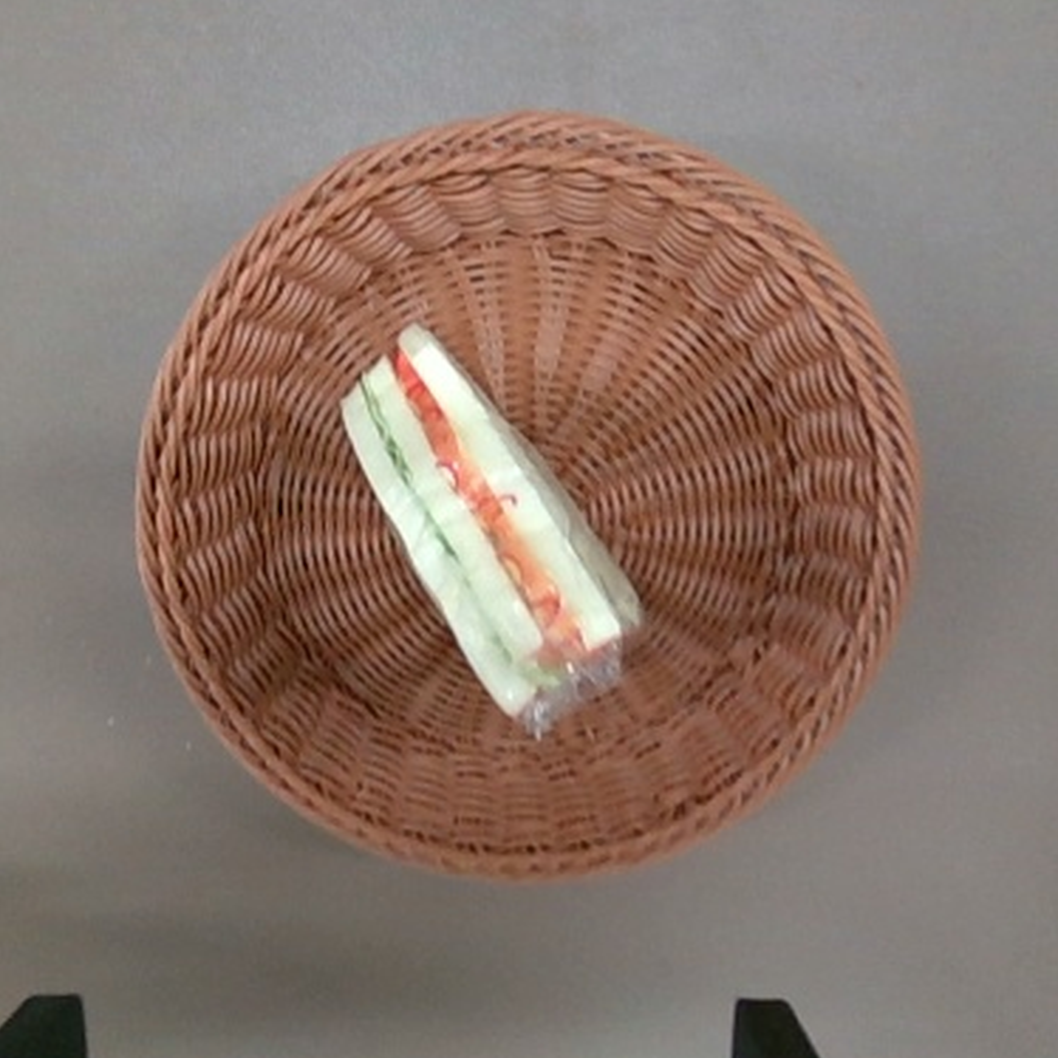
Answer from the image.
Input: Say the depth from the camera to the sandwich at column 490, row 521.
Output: 0.365 m
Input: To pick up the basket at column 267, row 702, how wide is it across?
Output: 0.291 m
